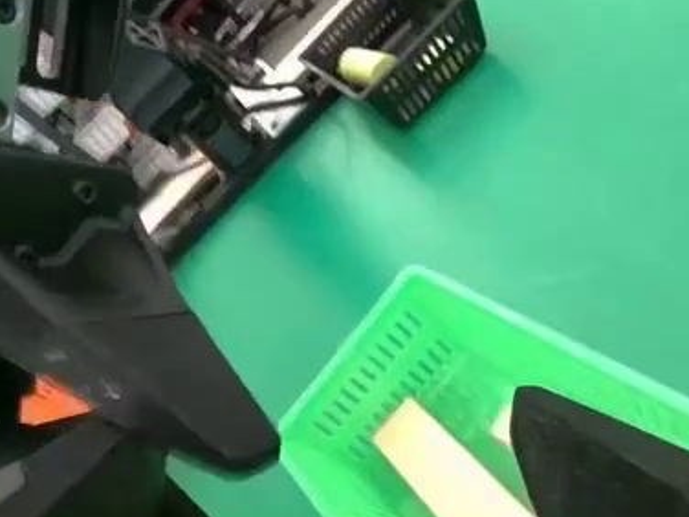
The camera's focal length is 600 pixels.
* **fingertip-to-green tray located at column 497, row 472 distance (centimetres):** 17.7
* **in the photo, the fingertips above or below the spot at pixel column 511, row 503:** above
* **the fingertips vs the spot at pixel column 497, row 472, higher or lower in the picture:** higher
